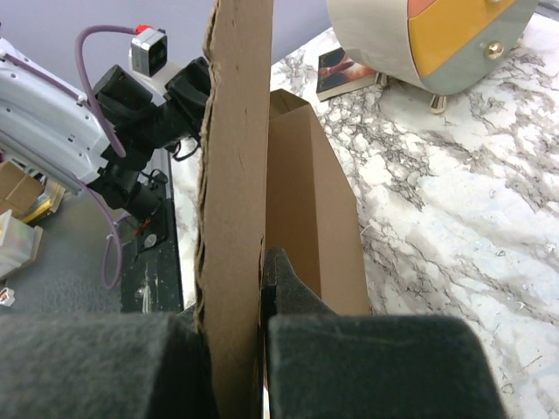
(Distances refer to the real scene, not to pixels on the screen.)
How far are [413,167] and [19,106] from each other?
0.555 meters

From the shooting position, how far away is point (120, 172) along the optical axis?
601mm

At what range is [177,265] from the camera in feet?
1.961

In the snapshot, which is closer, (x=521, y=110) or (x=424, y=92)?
(x=521, y=110)

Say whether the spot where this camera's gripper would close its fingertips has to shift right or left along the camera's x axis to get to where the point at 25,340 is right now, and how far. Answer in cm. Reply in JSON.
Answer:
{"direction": "left", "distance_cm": 1.8}

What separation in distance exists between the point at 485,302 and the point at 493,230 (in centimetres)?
8.6

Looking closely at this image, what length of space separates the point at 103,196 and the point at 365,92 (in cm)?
50.5

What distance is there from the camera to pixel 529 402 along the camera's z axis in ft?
0.979

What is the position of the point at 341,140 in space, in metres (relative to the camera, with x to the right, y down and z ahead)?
(0.102, -0.118, 0.577)

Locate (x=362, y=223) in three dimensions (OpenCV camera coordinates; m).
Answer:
(0.111, 0.016, 0.473)

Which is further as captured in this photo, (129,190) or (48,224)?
(48,224)

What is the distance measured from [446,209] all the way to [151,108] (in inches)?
16.30

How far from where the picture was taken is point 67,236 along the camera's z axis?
82.7 cm

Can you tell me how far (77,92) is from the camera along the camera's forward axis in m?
0.488

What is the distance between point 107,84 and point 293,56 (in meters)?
0.484

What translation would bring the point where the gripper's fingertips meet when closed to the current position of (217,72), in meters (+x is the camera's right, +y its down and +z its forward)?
(-0.007, -0.048, -0.075)

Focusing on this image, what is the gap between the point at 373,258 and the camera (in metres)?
0.438

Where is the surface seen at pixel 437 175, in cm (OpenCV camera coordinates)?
(20.9, -4.7, 45.9)

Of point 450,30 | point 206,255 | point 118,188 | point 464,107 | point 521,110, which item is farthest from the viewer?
point 118,188

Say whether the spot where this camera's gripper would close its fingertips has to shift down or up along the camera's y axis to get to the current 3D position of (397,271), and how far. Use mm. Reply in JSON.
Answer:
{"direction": "down", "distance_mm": 55}

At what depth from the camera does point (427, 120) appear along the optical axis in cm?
51.8

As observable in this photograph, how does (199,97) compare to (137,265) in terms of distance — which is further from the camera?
(137,265)

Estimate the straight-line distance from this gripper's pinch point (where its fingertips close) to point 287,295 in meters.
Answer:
0.059

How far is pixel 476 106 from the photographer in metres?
0.491

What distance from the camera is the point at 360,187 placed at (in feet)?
1.667

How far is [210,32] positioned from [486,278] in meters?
0.391

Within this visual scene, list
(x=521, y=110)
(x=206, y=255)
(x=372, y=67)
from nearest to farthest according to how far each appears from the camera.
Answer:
(x=206, y=255)
(x=521, y=110)
(x=372, y=67)
